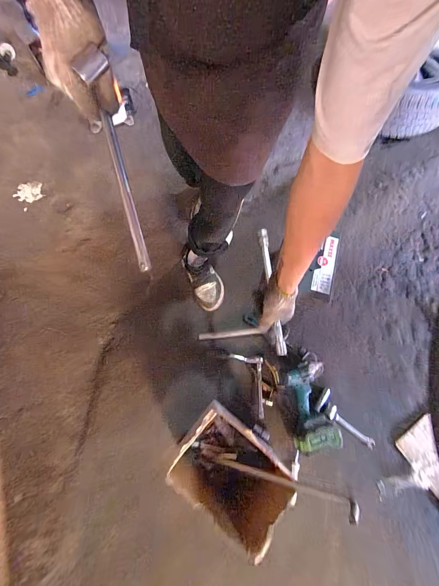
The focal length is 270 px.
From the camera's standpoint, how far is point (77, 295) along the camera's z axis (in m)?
1.16

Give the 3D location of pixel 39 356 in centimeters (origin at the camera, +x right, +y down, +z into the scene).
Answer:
(-70.9, 25.0, 106.6)

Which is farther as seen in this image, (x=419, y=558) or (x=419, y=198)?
(x=419, y=198)

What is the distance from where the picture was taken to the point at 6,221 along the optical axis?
1197 mm

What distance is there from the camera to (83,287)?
3.859ft

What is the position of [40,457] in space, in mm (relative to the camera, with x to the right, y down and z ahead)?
(-618, 568, 932)

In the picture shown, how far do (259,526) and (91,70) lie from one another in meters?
0.88

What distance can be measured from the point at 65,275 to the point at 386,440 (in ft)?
4.53

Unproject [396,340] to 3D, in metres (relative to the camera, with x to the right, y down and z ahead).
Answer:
(0.685, 0.182, 1.043)

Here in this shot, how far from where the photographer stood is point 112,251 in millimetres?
1253

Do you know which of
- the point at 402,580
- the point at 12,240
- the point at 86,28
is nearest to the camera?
the point at 86,28

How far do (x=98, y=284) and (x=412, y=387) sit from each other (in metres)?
1.31

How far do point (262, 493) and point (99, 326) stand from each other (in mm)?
827

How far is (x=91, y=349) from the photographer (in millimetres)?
1069

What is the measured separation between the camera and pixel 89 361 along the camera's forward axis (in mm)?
1044

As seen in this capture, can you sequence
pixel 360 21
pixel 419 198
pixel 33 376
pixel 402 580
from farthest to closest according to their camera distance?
pixel 419 198 → pixel 33 376 → pixel 402 580 → pixel 360 21

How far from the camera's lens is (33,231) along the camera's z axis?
119.0 cm

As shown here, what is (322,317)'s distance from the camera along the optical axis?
1055 mm

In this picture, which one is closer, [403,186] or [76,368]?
[76,368]

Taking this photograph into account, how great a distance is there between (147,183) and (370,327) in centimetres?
123.6

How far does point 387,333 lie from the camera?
1.05 metres

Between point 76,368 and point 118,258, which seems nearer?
point 76,368

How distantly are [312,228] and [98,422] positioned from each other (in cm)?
98.9
